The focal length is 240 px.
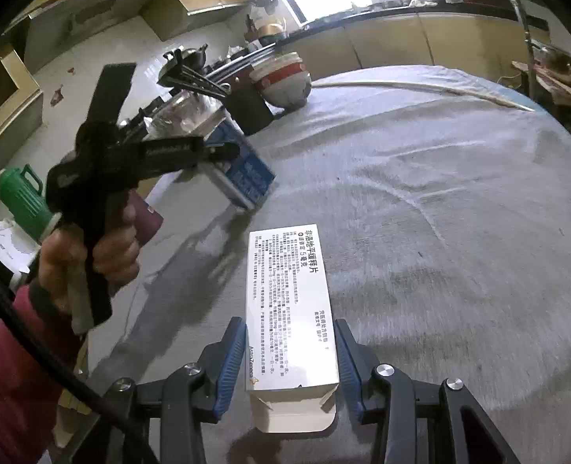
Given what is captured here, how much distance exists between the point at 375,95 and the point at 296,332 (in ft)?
1.328

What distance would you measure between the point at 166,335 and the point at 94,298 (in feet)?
0.292

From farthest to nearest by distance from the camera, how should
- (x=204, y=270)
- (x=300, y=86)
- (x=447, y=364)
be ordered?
(x=300, y=86) > (x=204, y=270) > (x=447, y=364)

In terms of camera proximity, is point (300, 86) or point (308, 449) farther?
point (300, 86)

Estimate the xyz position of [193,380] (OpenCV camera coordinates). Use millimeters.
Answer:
(-31, 48, 65)

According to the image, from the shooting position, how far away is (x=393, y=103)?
0.987 ft

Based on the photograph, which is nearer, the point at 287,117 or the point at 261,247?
the point at 261,247

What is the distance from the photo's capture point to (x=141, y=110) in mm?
765

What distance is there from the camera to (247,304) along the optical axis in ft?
0.405

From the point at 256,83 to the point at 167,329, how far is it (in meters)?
0.451

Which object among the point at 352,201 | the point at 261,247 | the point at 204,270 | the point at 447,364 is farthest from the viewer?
the point at 204,270

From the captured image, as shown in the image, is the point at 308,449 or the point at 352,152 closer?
the point at 308,449

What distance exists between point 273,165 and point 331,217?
150 mm

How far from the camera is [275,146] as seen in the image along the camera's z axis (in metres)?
0.360

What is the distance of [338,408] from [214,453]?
9.6cm

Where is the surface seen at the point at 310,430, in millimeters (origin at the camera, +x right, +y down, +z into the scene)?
(12, 94, 86)

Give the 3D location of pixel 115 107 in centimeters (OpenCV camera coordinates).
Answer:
(-11.7, -9.2, 12.1)

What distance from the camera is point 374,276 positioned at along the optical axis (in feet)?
0.491

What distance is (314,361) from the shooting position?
95 millimetres

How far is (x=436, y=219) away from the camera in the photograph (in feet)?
0.503

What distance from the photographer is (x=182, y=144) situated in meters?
0.153

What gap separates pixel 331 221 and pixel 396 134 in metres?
0.147

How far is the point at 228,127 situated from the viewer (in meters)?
0.229
